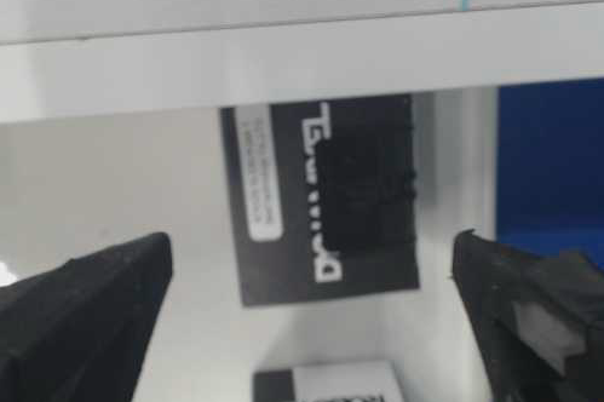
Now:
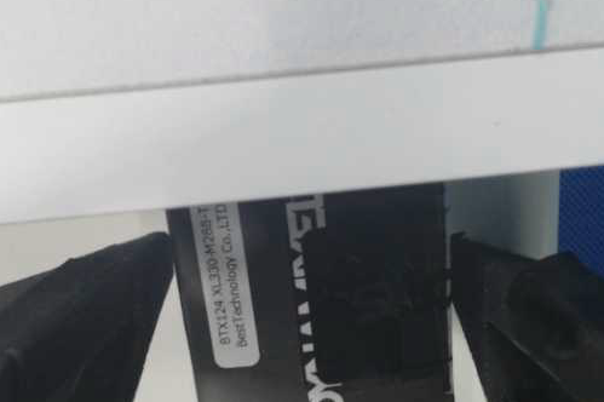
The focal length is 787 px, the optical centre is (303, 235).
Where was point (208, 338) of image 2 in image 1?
[246, 219]
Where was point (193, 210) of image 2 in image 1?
[238, 122]
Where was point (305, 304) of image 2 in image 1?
[314, 193]
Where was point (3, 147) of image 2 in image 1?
[132, 63]
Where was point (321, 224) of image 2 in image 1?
[327, 136]
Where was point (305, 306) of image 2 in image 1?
[314, 195]
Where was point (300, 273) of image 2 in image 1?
[312, 170]
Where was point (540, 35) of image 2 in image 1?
[465, 1]
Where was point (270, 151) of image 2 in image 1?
[297, 70]
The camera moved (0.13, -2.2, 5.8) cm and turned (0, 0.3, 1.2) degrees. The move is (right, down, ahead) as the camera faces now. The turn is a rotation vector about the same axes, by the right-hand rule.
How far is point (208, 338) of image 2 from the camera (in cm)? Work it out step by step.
In image 1: (246, 219)
Lens distortion: small
Corrected for the turn = (246, 219) rotated by (0, -0.3, -1.2) degrees = (242, 220)
Parallax in y = 220 − 338 = -118 px
Pixels from centre = 220 − 235 = -15 px
Depth = (focal length × move down − pixels from centre × move ahead) ÷ parallax = (787 × (-2.2) − (-15) × 5.8) ÷ (-118) = (-1731.4 − (-87)) ÷ (-118) = -1644.4 ÷ (-118) = 13.9 cm
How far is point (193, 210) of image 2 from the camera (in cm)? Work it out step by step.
In image 1: (238, 122)
Lens distortion: small
Corrected for the turn = (238, 122) rotated by (0, -0.3, -1.2) degrees = (231, 123)
Parallax in y = 123 − 210 = -87 px
Pixels from centre = 123 − 235 = -112 px
Depth = (focal length × move down − pixels from centre × move ahead) ÷ parallax = (787 × (-2.2) − (-112) × 5.8) ÷ (-87) = (-1731.4 − (-649.6)) ÷ (-87) = -1081.8 ÷ (-87) = 12.4 cm
